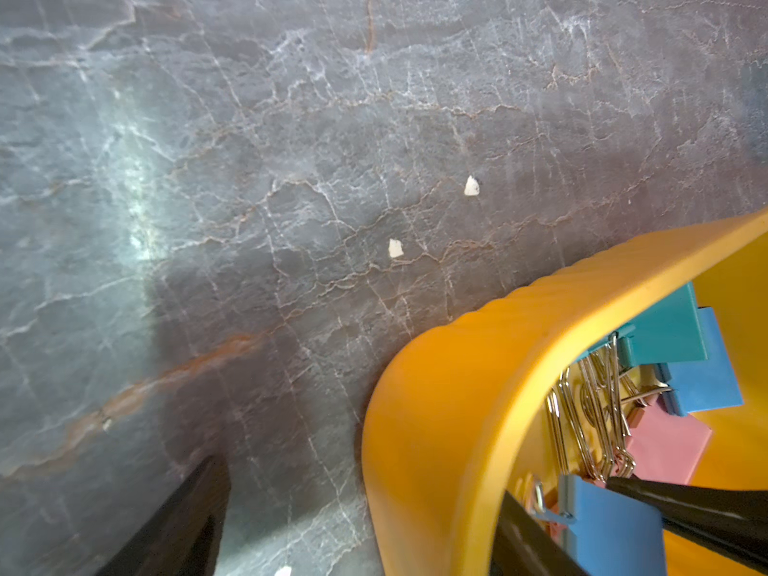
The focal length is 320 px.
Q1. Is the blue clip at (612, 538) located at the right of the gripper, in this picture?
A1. Yes

